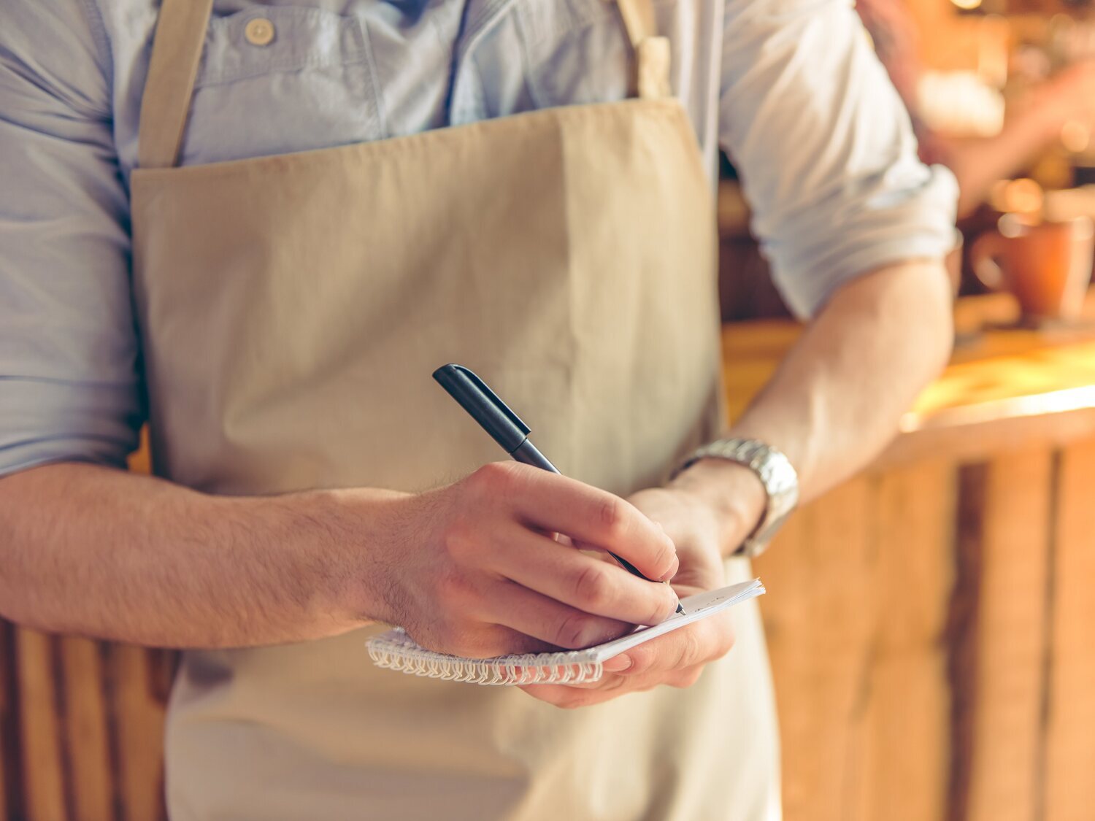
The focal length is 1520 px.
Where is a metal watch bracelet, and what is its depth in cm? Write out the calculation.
Pixel: (769, 479)
Opposite edges: (731, 439), (781, 525)
Size in the image = √((781 - 731)² + (525 - 439)²) = 99 px
Physical size ≈ 5.0 cm
Distance = focal length · physical size / size in the image = 1520 · 5.0 / 99 = 76.8 cm
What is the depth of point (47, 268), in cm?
68.8
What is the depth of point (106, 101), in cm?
69.5
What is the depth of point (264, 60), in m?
0.702
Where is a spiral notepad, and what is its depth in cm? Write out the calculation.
Pixel: (547, 661)
Opposite edges: (379, 665), (763, 589)
Size in the image = √((763 - 379)² + (665 - 589)²) = 391 px
Physical size ≈ 15.3 cm
Distance = focal length · physical size / size in the image = 1520 · 15.3 / 391 = 59.5 cm
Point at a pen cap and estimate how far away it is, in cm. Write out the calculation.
Pixel: (483, 405)
Opposite edges: (440, 367), (523, 441)
Size in the image = √((523 - 440)² + (441 - 367)²) = 111 px
Physical size ≈ 4.4 cm
Distance = focal length · physical size / size in the image = 1520 · 4.4 / 111 = 60.3 cm
